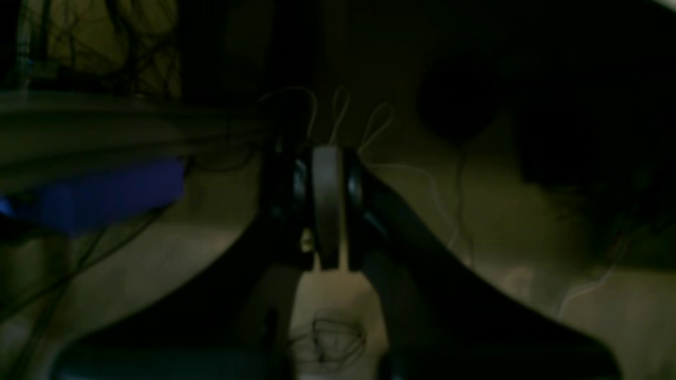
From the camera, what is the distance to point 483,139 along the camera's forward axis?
0.42 metres

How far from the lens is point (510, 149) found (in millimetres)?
421

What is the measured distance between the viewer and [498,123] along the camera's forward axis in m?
0.41

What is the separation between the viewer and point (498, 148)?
0.42 metres

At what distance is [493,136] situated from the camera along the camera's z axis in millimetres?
419

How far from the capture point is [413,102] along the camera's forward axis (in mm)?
412
